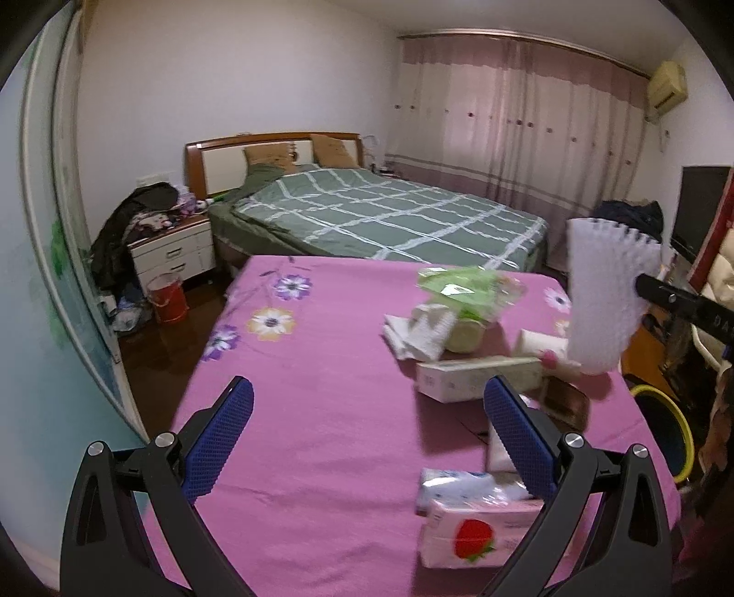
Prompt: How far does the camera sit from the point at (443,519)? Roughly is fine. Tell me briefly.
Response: Its depth is about 14 centimetres.

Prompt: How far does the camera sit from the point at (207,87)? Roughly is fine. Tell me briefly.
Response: Its depth is about 142 centimetres.

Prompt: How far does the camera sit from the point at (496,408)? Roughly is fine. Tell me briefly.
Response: Its depth is about 10 centimetres.

